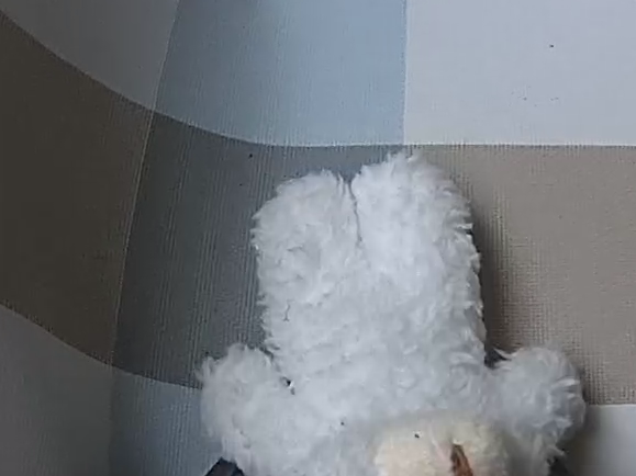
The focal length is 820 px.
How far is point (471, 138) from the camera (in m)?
0.185
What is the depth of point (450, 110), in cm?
18.9
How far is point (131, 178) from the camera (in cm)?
16.7
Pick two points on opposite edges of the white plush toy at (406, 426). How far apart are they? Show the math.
True span ≈ 6.3 cm
Endpoints: (210, 432), (580, 421)
Span in pixels = √((580 - 210)² + (432 - 421)²) = 370 px
